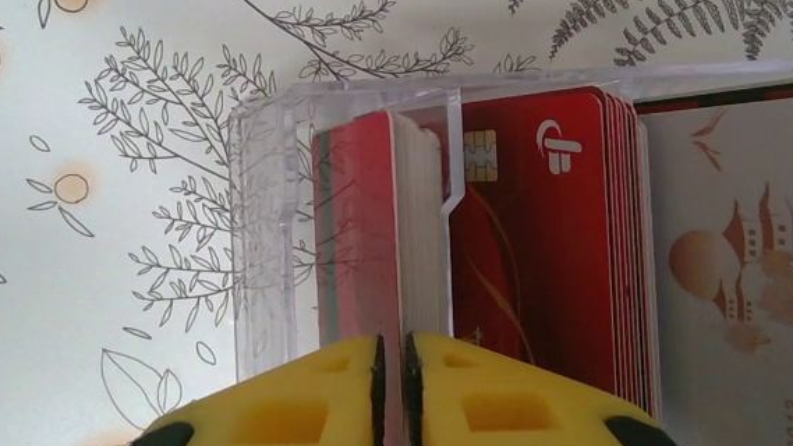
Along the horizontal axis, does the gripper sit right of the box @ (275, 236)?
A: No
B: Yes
B
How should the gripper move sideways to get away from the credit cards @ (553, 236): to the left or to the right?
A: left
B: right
A
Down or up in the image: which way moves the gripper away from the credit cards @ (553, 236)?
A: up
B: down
B
